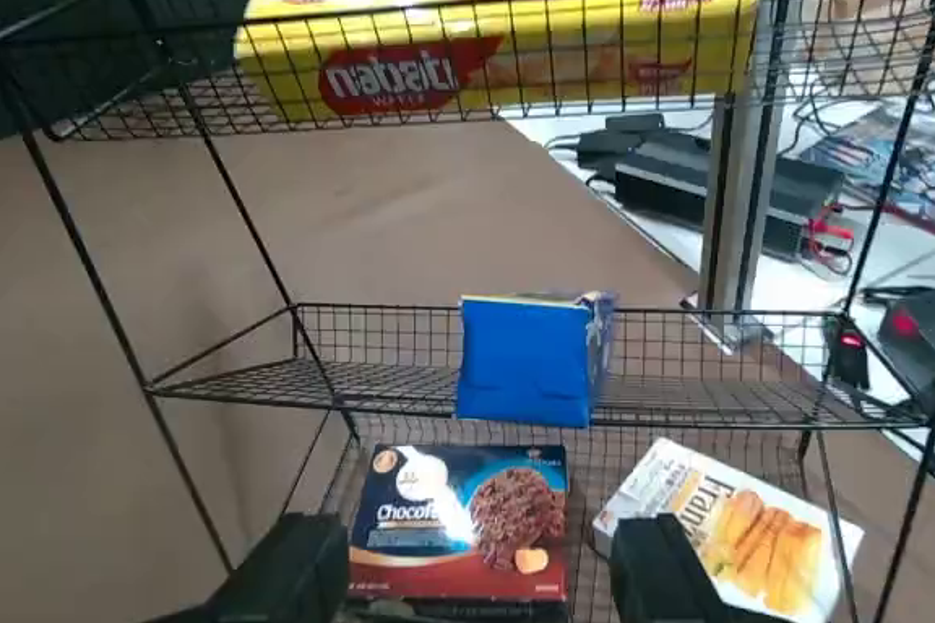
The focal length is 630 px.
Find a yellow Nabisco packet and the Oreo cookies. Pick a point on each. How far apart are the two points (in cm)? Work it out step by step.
Yellow Nabisco packet: pixel (499, 36), depth ≈ 22.4 cm
Oreo cookies: pixel (526, 360), depth ≈ 26.4 cm
Gap in the image plane ≈ 11.8 cm
Depth gap = 26.4 - 22.4 = 4.0 cm
Distance = √(gap in the image plane² + depth gap²) = √(11.8² + 4.0²) = 12.5 cm
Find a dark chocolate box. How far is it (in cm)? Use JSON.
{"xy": [458, 528], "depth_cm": 44.8}
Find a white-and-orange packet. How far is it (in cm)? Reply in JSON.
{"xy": [736, 537], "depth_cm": 42.9}
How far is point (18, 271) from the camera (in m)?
0.887
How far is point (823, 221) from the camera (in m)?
0.732
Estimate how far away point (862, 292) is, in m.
0.648
